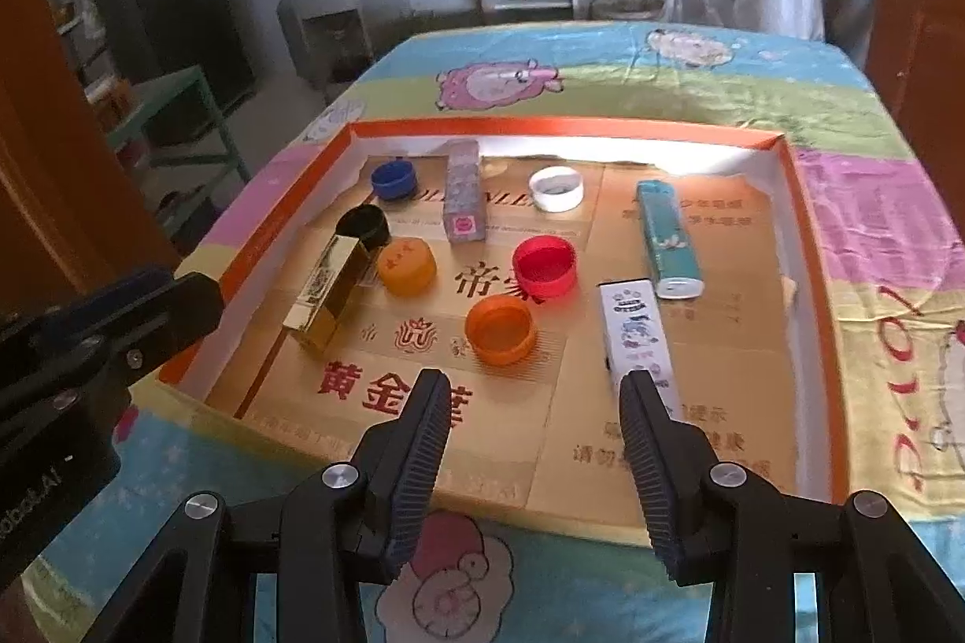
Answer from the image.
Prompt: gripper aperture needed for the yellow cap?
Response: 30 millimeters

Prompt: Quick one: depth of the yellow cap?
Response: 238 millimeters

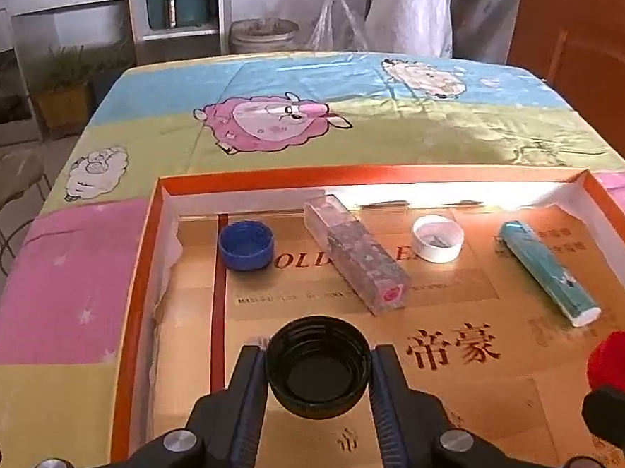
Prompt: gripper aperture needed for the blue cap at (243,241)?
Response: 30 millimeters

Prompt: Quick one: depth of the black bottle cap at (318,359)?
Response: 125 millimeters

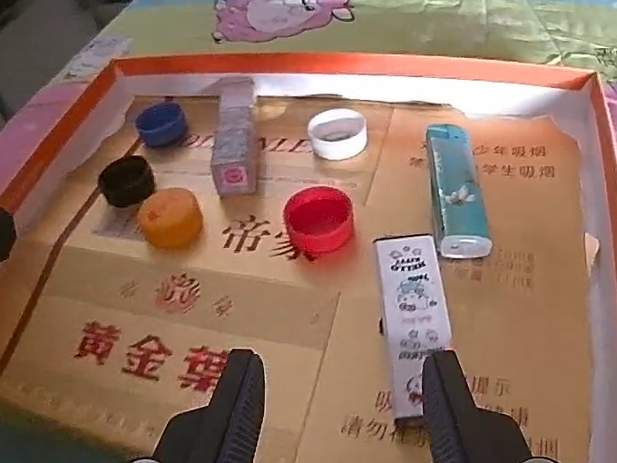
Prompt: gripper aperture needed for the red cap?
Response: 31 millimeters

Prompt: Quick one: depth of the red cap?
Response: 251 millimeters

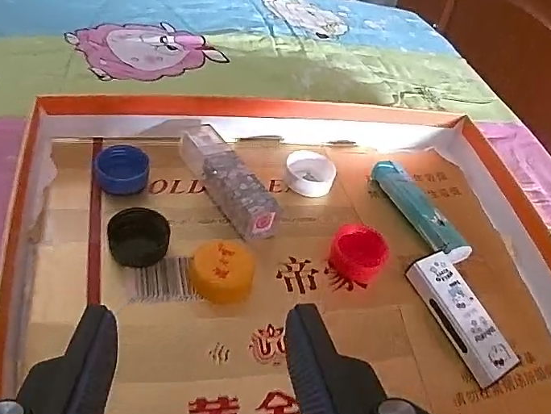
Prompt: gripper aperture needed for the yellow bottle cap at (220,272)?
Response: 29 millimeters

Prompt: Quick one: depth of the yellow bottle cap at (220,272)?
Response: 218 millimeters

